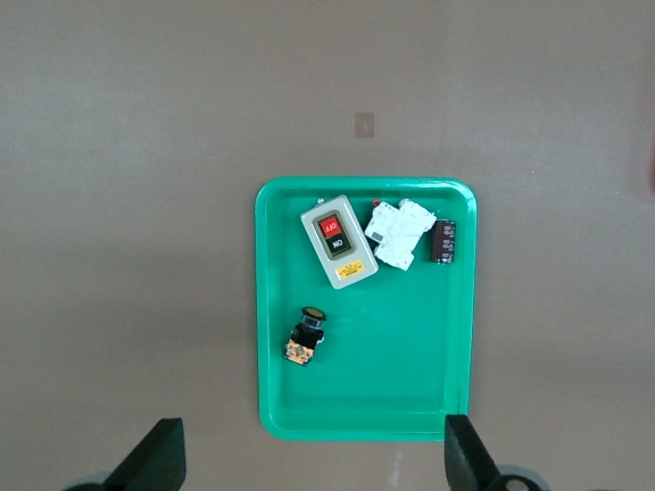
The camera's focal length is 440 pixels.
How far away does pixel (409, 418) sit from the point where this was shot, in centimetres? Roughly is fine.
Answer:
57
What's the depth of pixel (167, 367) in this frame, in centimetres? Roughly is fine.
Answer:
58
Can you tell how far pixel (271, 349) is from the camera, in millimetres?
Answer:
546
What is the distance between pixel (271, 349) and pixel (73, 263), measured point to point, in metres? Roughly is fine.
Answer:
0.28
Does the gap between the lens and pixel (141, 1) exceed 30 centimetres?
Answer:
yes
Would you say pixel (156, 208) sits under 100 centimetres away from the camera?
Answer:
yes
